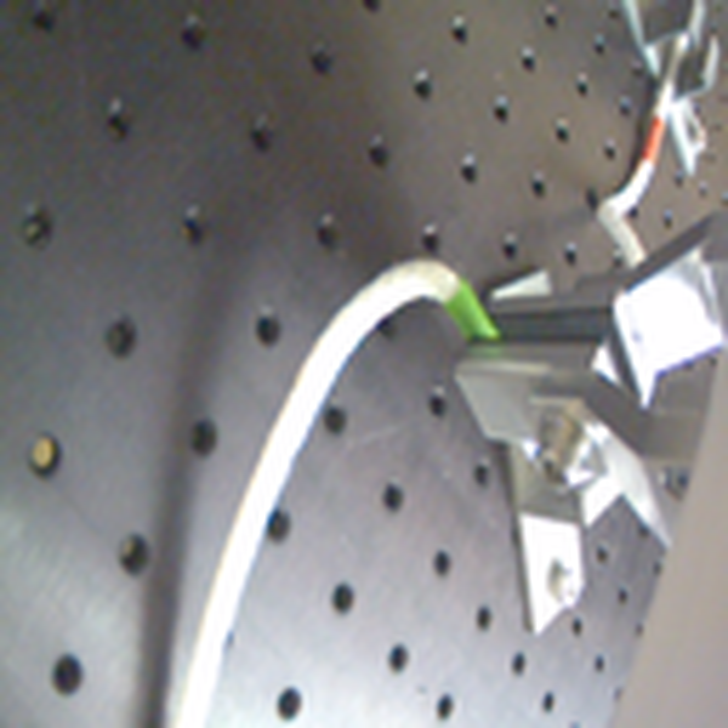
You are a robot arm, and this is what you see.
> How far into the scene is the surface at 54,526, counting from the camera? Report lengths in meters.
0.109 m
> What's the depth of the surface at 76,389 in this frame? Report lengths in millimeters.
112 mm
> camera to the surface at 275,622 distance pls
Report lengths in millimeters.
137 mm
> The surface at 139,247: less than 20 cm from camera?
yes
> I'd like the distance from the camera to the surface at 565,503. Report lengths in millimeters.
173 mm
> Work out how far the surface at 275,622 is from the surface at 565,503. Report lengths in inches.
3.6 in
